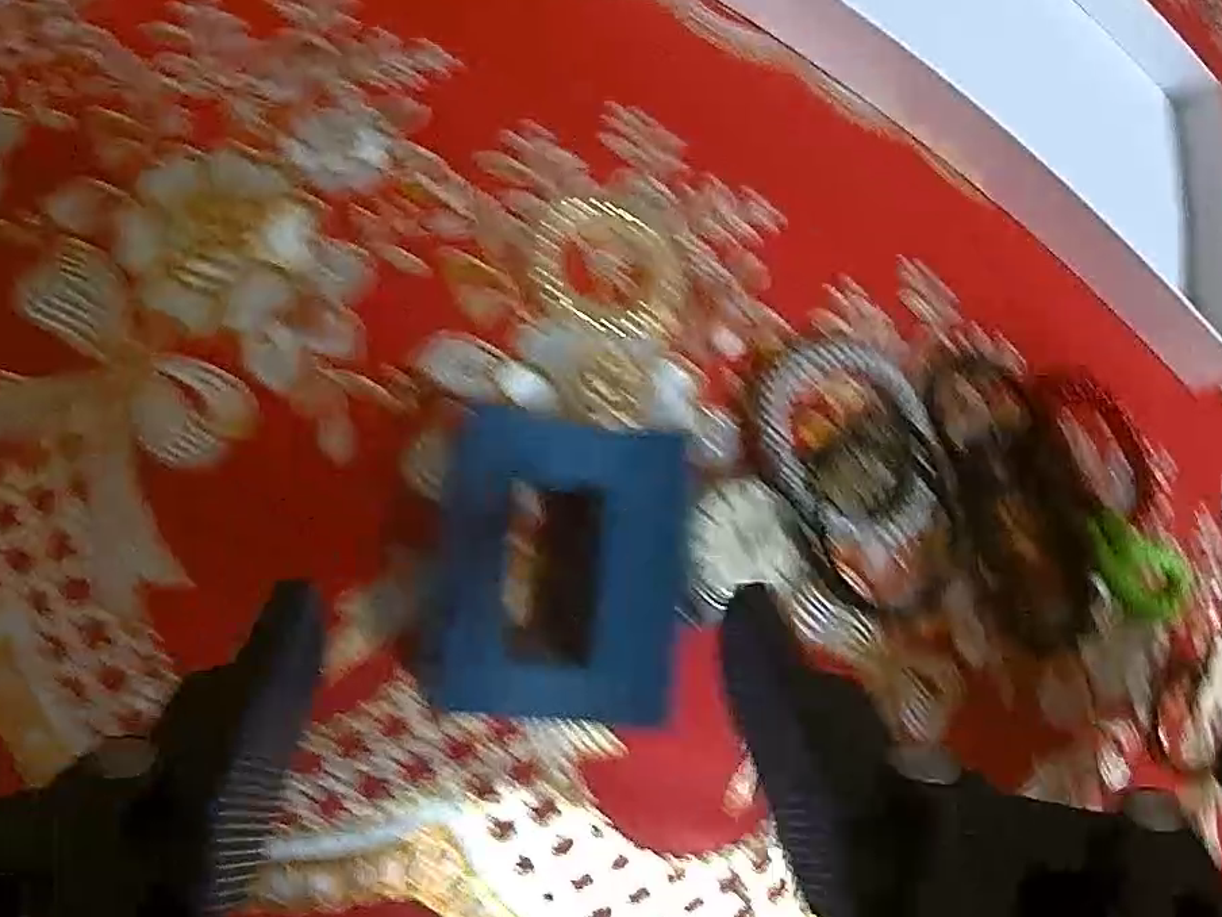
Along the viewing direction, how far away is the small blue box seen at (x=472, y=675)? 0.152 meters.
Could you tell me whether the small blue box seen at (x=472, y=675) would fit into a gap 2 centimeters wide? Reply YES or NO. NO.
